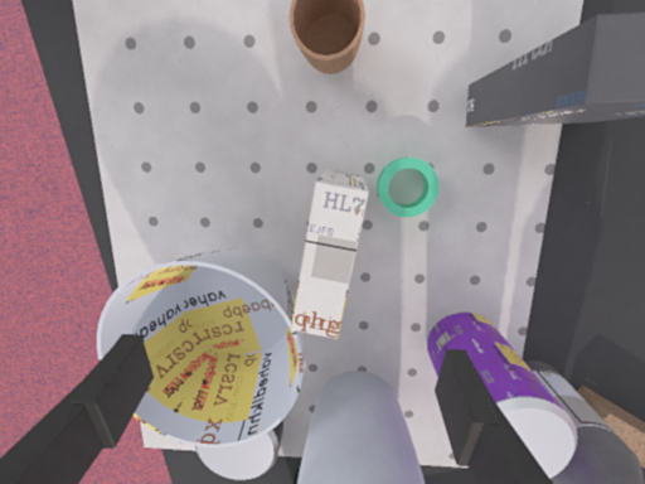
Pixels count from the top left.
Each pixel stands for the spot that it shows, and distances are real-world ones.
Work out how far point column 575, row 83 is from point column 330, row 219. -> 12.3 centimeters
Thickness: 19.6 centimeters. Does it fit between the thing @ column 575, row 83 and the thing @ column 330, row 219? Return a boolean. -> false
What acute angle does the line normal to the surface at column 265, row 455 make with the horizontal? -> 89 degrees
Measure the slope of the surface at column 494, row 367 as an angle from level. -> 90 degrees
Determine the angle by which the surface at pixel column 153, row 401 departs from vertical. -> 8 degrees
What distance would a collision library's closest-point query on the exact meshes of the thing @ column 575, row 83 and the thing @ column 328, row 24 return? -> 8.9 centimeters
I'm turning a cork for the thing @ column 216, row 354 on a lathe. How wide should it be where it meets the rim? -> 14.5 centimeters
